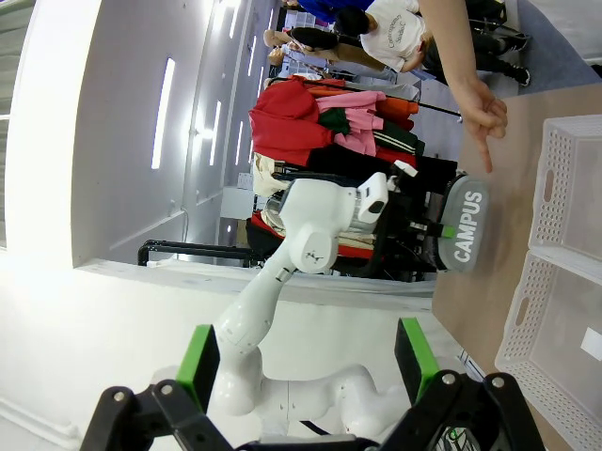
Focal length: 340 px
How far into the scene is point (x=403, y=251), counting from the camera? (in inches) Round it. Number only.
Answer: 110
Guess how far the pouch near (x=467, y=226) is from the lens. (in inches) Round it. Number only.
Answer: 26
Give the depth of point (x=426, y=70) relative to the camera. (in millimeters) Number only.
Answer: 1959
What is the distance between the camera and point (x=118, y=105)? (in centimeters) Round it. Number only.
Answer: 208
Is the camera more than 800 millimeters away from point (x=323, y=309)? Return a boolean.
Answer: True
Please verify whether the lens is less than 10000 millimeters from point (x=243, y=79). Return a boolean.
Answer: True
